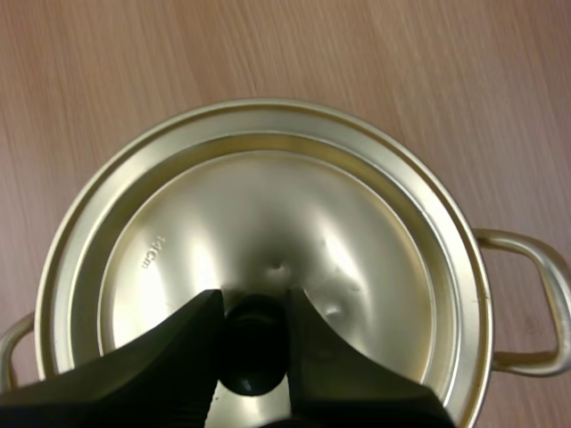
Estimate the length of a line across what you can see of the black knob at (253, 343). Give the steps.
True size: about 3.2 cm
Opposite edges: (253, 295), (253, 396)
Size in pixels = 396 - 295 = 101 px
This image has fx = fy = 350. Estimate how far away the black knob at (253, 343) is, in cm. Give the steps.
Distance from the camera = focal length * true size / size in pixels = 350 * 3.2 / 101 = 11.1 cm
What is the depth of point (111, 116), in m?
0.228
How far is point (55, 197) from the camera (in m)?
0.231
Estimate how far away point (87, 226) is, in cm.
14.2
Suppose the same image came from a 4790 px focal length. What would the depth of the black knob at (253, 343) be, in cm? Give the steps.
Distance from the camera = focal length * true size / size in pixels = 4790 * 3.2 / 101 = 151.8 cm
